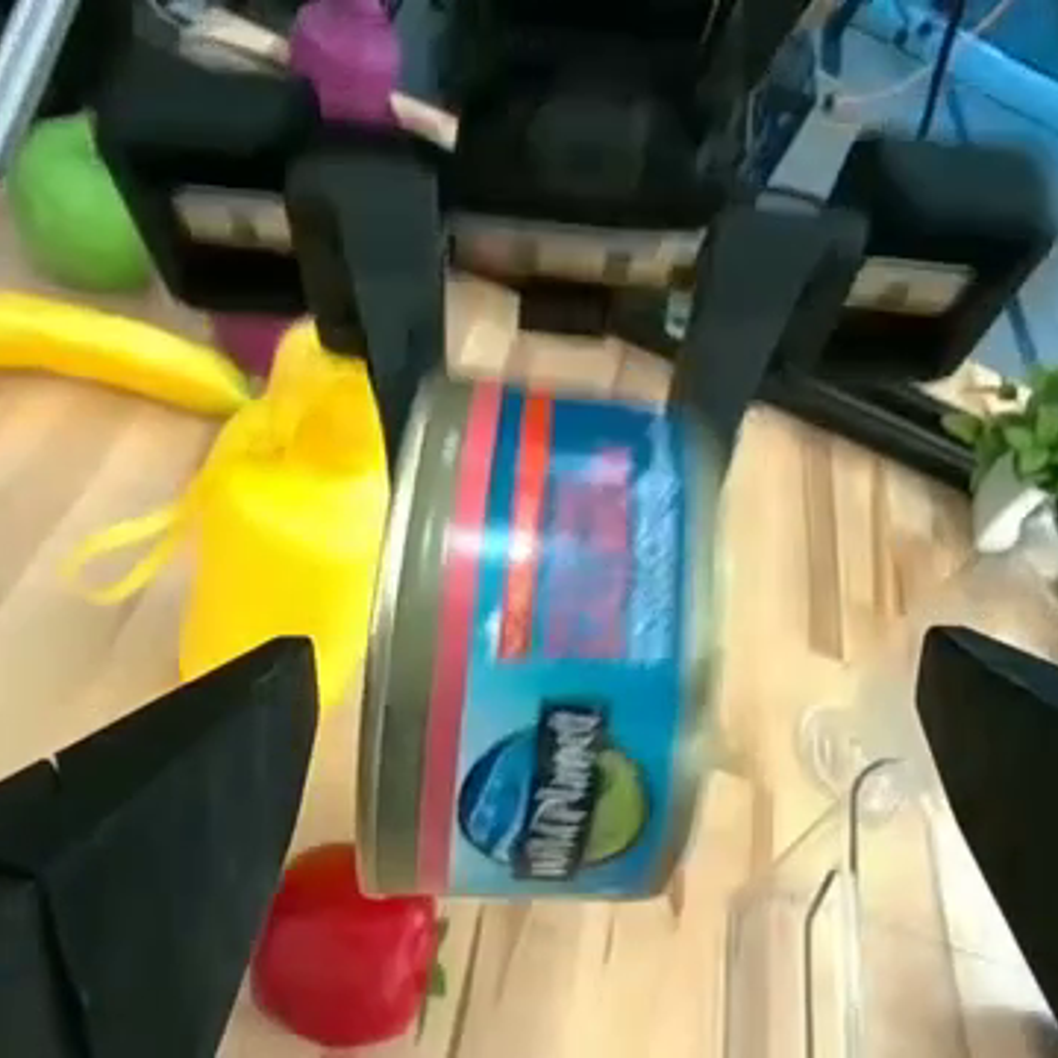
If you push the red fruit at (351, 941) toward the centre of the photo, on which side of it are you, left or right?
Left.

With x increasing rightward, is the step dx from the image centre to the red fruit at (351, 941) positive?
No.

